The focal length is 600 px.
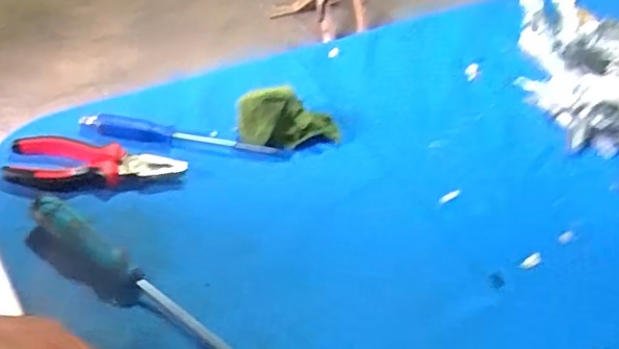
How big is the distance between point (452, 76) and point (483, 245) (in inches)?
10.03

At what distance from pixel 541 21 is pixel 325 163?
42.9 centimetres

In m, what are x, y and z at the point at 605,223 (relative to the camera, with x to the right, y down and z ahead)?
(0.271, 0.047, 0.643)

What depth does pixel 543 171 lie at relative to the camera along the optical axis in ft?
2.224

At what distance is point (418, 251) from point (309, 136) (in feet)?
0.501

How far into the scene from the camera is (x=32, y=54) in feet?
5.627

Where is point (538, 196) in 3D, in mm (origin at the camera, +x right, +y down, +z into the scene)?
(213, 22, 645)

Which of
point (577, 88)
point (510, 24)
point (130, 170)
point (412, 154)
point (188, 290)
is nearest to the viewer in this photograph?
point (188, 290)

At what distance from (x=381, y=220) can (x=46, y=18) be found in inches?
65.26

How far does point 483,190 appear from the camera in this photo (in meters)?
0.631

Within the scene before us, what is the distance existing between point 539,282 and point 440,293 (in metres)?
0.091

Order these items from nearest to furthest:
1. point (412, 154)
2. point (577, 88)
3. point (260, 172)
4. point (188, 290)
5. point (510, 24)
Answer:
point (188, 290)
point (260, 172)
point (412, 154)
point (577, 88)
point (510, 24)

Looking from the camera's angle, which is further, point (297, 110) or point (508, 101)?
point (508, 101)

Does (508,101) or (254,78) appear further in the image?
(508,101)

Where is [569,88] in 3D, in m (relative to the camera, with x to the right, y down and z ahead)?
(0.279, -0.096, 0.752)

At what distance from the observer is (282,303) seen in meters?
0.484

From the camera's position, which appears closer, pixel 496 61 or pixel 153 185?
pixel 153 185

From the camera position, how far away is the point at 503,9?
0.897 metres

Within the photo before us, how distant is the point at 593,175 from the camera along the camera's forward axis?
0.686 meters

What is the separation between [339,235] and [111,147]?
222mm

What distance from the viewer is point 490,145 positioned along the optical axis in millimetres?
687

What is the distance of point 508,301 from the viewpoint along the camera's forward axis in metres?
0.540

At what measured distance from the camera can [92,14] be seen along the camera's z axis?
1868 millimetres
